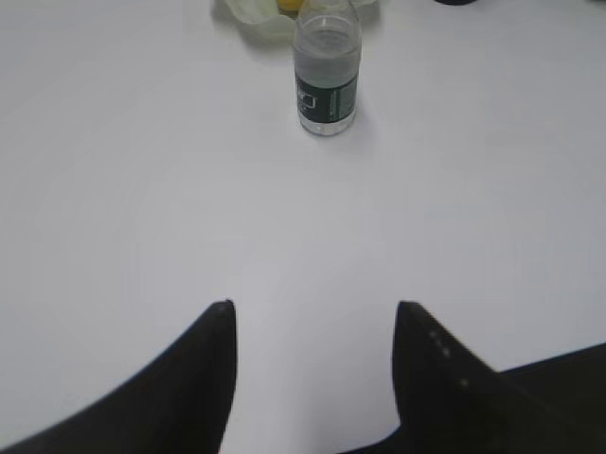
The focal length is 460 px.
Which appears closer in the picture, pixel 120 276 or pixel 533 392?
pixel 533 392

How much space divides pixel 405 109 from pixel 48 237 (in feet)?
1.195

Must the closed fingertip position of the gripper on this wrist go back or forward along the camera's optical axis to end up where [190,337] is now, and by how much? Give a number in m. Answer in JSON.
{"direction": "back", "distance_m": 0.023}

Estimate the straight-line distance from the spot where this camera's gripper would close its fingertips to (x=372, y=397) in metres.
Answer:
0.268

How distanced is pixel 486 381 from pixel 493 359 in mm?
324

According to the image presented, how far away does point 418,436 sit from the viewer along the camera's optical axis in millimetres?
98

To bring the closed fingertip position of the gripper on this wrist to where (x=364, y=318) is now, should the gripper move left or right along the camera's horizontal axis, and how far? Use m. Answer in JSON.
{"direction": "right", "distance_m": 0.048}

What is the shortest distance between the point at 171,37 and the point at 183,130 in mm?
132

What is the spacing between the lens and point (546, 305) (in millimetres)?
388

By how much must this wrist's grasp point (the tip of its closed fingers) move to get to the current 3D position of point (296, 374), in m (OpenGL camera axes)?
(-0.007, -0.094, -0.248)

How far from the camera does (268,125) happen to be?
476 mm

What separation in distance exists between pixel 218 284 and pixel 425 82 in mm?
298

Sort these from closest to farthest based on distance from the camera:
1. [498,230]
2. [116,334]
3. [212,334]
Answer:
[212,334] < [116,334] < [498,230]

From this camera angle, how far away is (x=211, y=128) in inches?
18.75

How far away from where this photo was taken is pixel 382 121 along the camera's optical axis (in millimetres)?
473

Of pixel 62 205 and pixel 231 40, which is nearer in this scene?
pixel 62 205

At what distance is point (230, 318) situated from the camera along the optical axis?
11.0 centimetres

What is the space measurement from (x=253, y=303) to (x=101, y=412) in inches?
12.88

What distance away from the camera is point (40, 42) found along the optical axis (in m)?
0.536

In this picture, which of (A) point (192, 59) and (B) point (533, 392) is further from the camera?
(A) point (192, 59)

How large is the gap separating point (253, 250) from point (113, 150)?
181 mm

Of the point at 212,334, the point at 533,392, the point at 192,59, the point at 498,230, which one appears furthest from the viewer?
the point at 192,59

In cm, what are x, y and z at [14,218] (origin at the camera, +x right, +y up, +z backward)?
(-26.8, -0.7, -43.7)

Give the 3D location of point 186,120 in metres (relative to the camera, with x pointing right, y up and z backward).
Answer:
(-0.120, 0.093, -0.481)

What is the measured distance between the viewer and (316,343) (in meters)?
0.378

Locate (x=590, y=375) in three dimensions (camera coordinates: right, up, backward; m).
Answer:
(0.223, -0.129, -0.364)

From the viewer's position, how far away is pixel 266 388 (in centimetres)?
36.4
